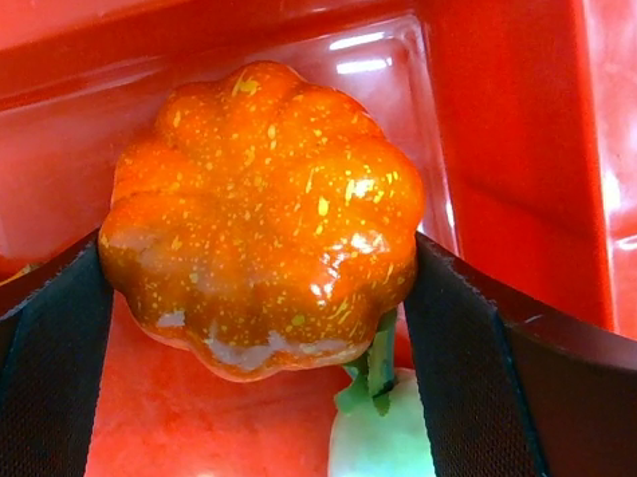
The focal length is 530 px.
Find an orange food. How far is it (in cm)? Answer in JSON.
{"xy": [262, 221], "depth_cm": 12.3}
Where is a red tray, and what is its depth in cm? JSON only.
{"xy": [486, 19], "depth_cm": 13.1}
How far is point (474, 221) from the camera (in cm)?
16.4
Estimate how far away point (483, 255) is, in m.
0.161
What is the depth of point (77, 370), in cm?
11.8
